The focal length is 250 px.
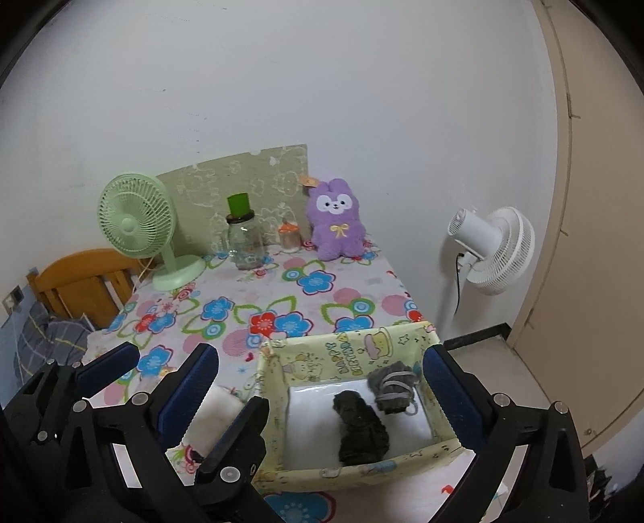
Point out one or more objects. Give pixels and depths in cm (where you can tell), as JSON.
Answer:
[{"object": "yellow cartoon-print basket", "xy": [354, 360], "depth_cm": 27.9}, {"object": "wooden chair", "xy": [84, 281]}, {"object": "white floor fan", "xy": [492, 250], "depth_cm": 58.9}]

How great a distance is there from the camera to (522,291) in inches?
37.79

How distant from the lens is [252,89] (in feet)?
1.64

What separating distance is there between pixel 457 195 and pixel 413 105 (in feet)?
1.08

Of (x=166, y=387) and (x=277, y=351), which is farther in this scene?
(x=277, y=351)

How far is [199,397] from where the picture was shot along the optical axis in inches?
3.36

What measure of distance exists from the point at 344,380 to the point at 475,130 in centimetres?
82.5

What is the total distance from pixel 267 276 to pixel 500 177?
867 millimetres

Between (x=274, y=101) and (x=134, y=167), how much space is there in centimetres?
46.3

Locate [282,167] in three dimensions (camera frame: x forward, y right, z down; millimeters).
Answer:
(626, -101, -294)

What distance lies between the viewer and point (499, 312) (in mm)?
1064

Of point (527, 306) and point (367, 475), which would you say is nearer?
point (367, 475)

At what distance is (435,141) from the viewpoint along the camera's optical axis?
2.009 ft

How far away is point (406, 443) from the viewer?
22.0 cm

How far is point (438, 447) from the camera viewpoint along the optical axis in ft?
0.47

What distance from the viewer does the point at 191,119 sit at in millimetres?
513

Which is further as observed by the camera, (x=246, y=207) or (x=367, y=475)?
(x=246, y=207)

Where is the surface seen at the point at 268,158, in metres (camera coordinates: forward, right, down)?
(0.608, -0.139, -0.316)
